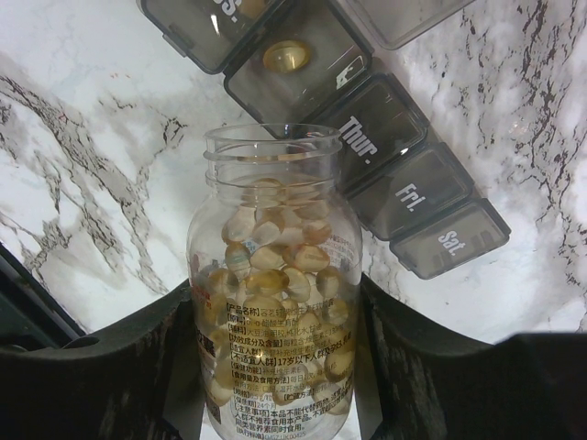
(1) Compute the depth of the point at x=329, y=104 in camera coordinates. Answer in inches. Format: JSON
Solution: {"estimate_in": 4.3}
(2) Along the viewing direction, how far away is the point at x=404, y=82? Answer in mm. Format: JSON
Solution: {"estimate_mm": 123}
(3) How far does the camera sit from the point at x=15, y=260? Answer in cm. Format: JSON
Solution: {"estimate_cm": 20.4}
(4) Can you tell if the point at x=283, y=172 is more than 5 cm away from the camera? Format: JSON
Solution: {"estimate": true}
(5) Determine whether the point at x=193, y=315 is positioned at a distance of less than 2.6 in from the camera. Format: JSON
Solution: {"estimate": false}
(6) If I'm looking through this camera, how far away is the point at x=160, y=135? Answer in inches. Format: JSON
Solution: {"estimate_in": 5.7}
